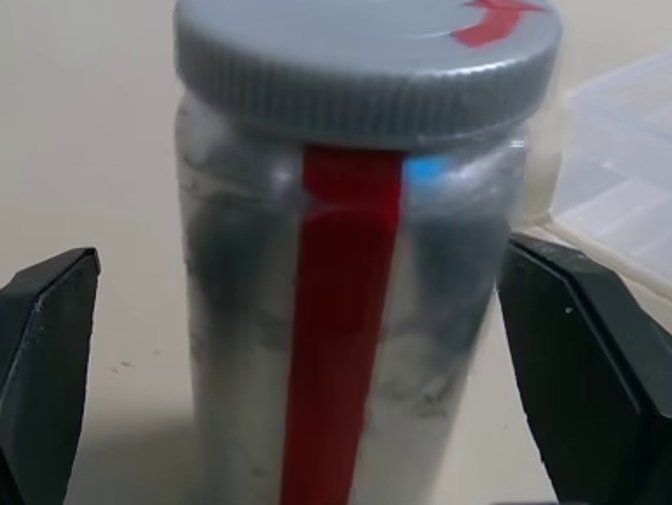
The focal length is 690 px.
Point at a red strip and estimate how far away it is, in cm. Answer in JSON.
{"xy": [346, 236], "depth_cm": 8.3}
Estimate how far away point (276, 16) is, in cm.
8.3
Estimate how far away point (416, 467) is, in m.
0.12
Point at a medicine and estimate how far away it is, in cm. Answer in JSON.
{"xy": [367, 88], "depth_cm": 7.4}
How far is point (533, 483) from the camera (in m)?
0.16
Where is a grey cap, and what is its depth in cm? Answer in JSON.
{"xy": [342, 48], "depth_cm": 7.7}
